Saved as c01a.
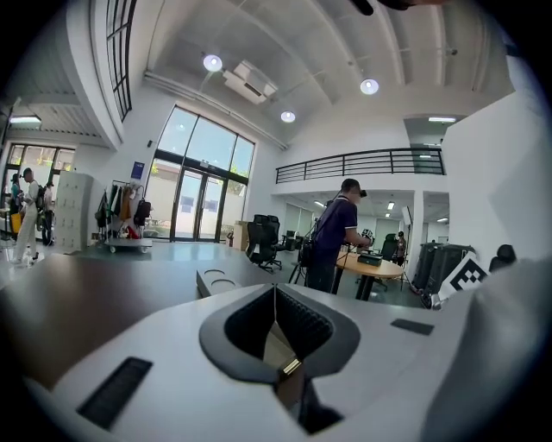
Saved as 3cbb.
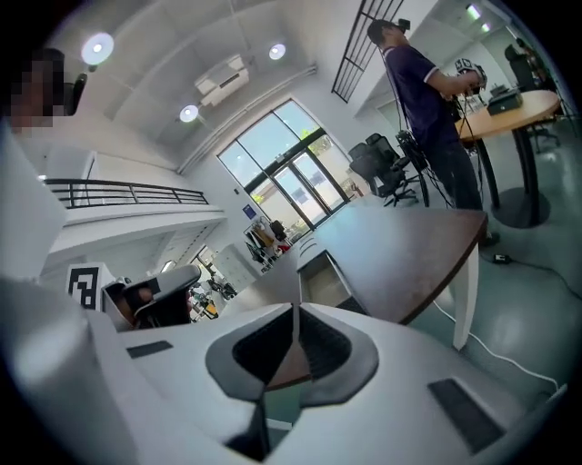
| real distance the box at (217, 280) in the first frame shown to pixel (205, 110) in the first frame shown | 565 centimetres |
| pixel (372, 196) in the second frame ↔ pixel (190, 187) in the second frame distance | 585 centimetres |
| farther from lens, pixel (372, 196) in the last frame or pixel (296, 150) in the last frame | Pixel (296, 150) in the last frame |
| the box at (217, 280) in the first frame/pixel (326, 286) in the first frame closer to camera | The box at (217, 280) in the first frame |
